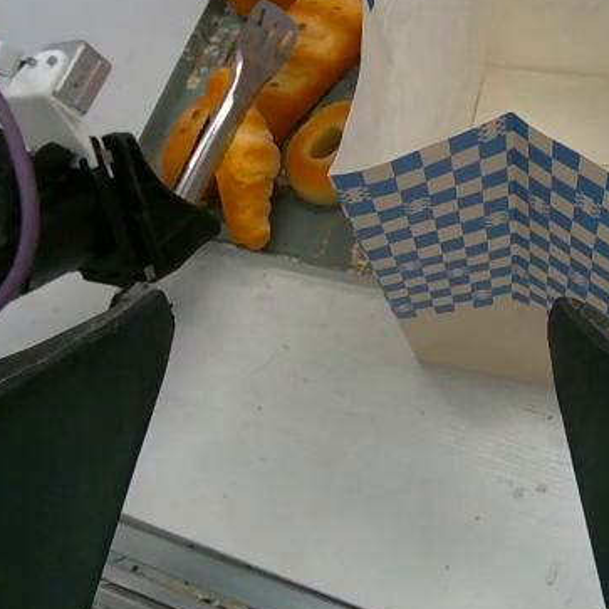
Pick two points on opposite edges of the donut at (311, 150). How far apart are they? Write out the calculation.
True span ≈ 8.4 cm
Edge pixels: (309, 202), (320, 109)
Span in pixels = √((320 - 309)² + (202 - 109)²) = 94 px
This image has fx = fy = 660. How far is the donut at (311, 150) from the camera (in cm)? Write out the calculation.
Depth = focal length × true span / span in pixels = 660 × 8.4 / 94 = 59.0 cm
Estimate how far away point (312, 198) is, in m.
0.55
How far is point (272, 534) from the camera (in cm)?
46.9
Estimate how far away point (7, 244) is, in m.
0.34
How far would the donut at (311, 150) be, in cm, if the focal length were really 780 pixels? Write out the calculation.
Depth = focal length × true span / span in pixels = 780 × 8.4 / 94 = 69.7 cm
